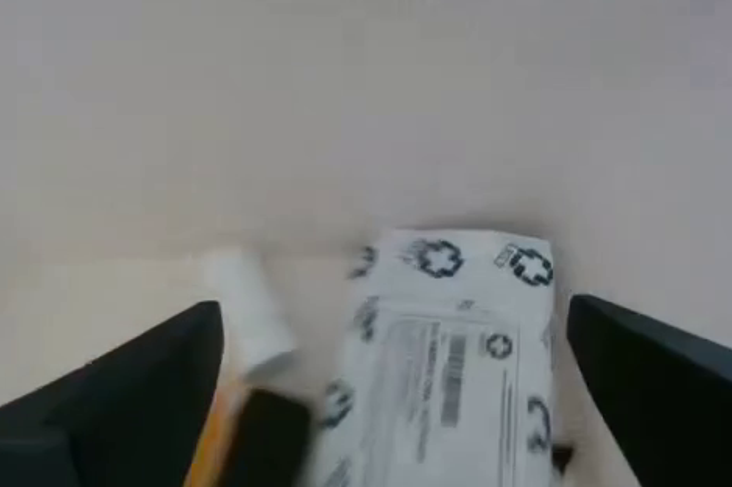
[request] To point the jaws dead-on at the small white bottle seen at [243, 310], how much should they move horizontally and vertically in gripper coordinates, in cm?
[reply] The gripper should go 8.0 cm to the left and 11.5 cm down.
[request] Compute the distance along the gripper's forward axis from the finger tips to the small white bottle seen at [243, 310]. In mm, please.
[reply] 205 mm or so.
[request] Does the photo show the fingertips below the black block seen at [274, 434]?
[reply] No.
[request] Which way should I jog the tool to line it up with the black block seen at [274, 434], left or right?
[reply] Left for the black block seen at [274, 434].
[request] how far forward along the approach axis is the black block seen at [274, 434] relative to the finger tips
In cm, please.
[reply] Something like 14.1 cm.
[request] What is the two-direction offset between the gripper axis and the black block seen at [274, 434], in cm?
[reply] The sideways and vertical offset from the gripper's axis to the black block seen at [274, 434] is 5.2 cm to the left and 16.3 cm down.
